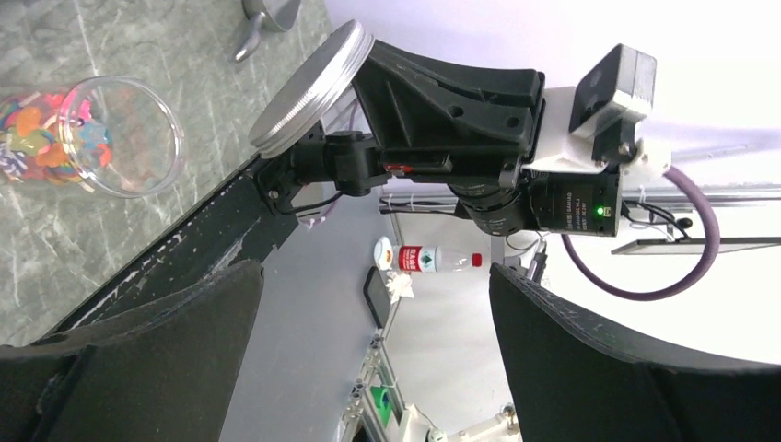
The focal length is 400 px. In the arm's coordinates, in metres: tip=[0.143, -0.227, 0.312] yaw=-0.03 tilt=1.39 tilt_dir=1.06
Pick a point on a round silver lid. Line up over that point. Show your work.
Round silver lid: at (308, 96)
Where the gripper would land: left of the image
Gap right in the image ≈ 0.003 m
Gap up in the image ≈ 0.078 m
Image right, in the arm's axes = (cos(yaw), sin(yaw)) = (cos(-0.03), sin(-0.03)) = (1.000, -0.030)
Image up, in the arm's axes = (-sin(yaw), cos(yaw)) = (0.030, 1.000)
Move = gap right × image right + gap up × image up = 0.003 × (1.000, -0.030) + 0.078 × (0.030, 1.000) = (0.005, 0.078) m
Target = tip + move = (0.143, -0.227) + (0.005, 0.078) = (0.148, -0.149) m
Distance to move = √(0.005² + 0.078²) = 0.078 m
Lined up before the move (within 0.02 m)? 0.078 ≥ 0.02, so no
